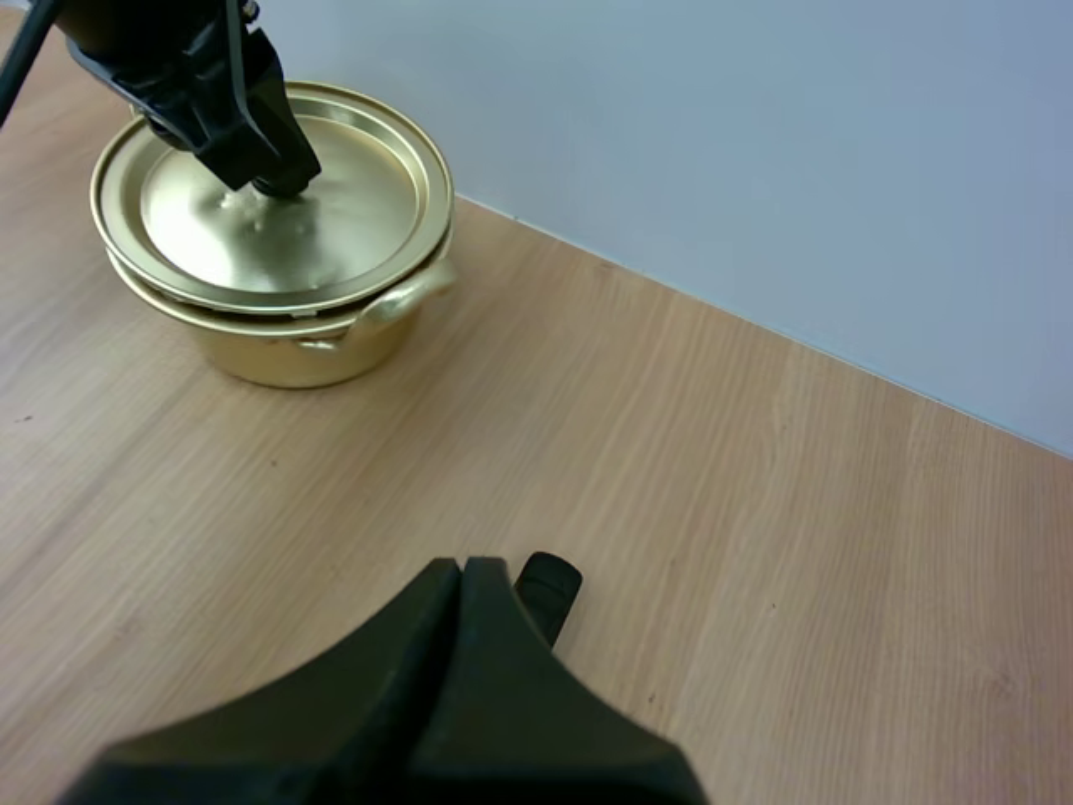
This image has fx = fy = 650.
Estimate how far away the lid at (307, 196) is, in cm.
31.5
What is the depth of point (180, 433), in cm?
32.5
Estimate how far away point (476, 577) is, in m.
0.109
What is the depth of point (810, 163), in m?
0.334
